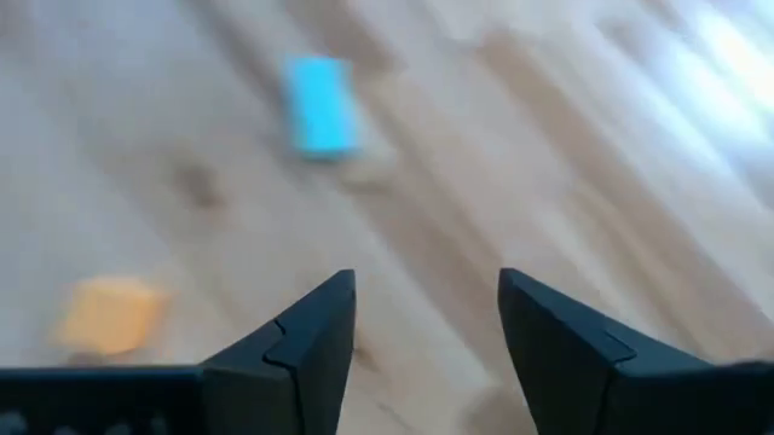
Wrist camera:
In photo terms, if a rope tied to the orange cube at 114,314 is pulled leftwards, does the orange cube at 114,314 move away from the centre or toward the centre? away from the centre
In standard image coordinates, where y grows downward, which of the orange cube at 114,314 or the teal block at 318,83 has the smaller y value? the teal block
If x-coordinates increased from the right edge toward the left edge, would the teal block at 318,83 have a higher x-coordinate than the orange cube at 114,314? no
Printing this photo line by line beginning at the top, would the teal block at 318,83 start printing later than the orange cube at 114,314? no
